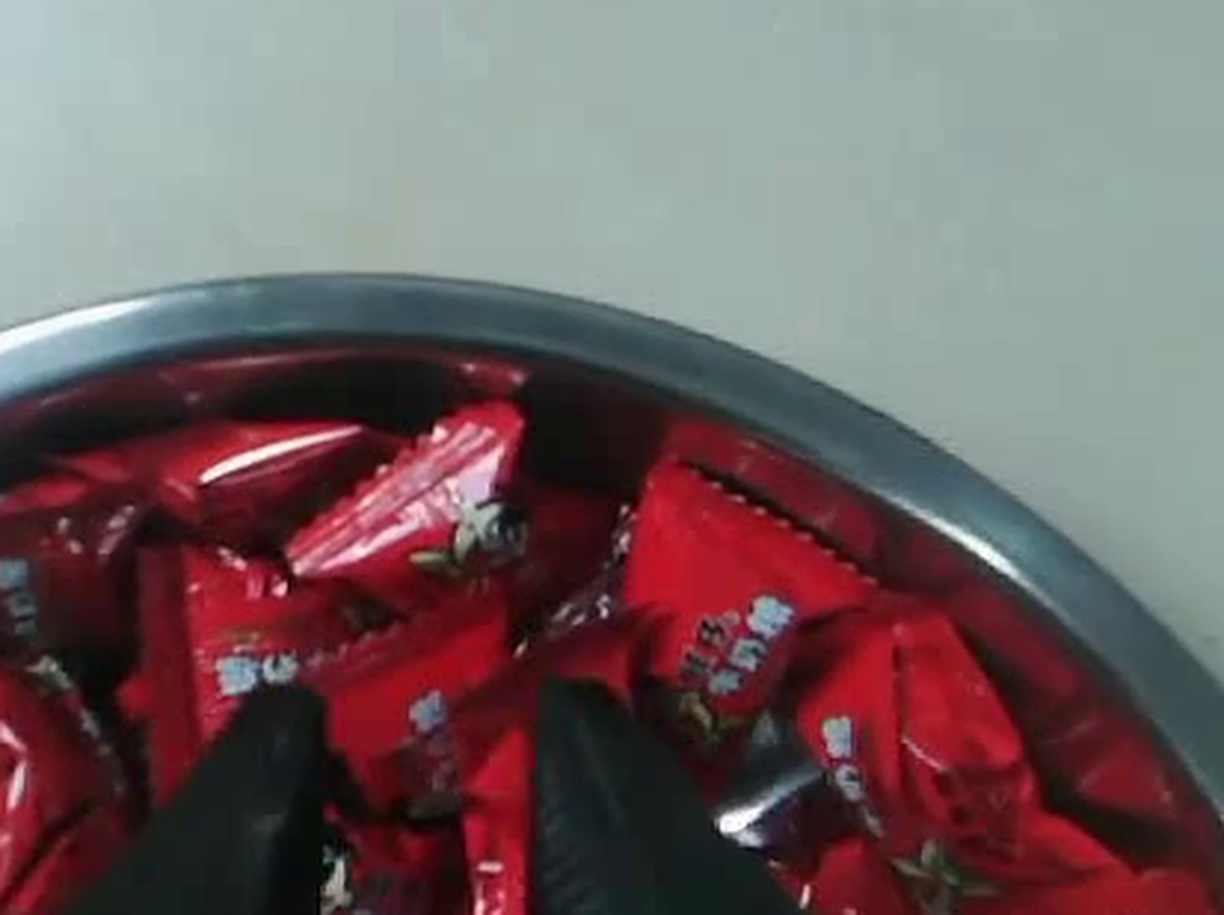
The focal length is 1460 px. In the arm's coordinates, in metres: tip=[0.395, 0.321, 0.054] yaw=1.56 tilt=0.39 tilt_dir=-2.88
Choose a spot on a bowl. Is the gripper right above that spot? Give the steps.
Bowl: at (371, 347)
Spot straight below the gripper: (467, 692)
Error right in the picture ≈ -0.011 m
Error up in the picture ≈ 0.038 m
Picture right, in the arm's axes = (cos(yaw), sin(yaw)) = (cos(1.56), sin(1.56)) = (0.011, 1.000)
Picture up, in the arm's axes = (-sin(yaw), cos(yaw)) = (-1.000, 0.011)
Move = error right · picture right + error up · picture up = -0.011 · (0.011, 1.000) + 0.038 · (-1.000, 0.011) = (-0.038, -0.011) m
Goal = tip + move = (0.395, 0.321) + (-0.038, -0.011) = (0.357, 0.310) m
Distance to move = √((-0.038)² + (-0.011)²) = 0.040 m
Lined up (within 0.02 m)? 0.040 ≥ 0.02, so no
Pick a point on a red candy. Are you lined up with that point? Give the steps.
Red candy: at (16, 575)
Spot straight below the gripper: (467, 692)
Error right in the picture ≈ -0.051 m
Error up in the picture ≈ 0.011 m
Picture right, in the arm's axes = (cos(yaw), sin(yaw)) = (cos(1.56), sin(1.56)) = (0.011, 1.000)
Picture up, in the arm's axes = (-sin(yaw), cos(yaw)) = (-1.000, 0.011)
Move = error right · picture right + error up · picture up = -0.051 · (0.011, 1.000) + 0.011 · (-1.000, 0.011) = (-0.012, -0.051) m
Goal = tip + move = (0.395, 0.321) + (-0.012, -0.051) = (0.383, 0.270) m
Distance to move = √((-0.012)² + (-0.051)²) = 0.052 m
Lined up (within 0.02 m)? 0.052 ≥ 0.02, so no
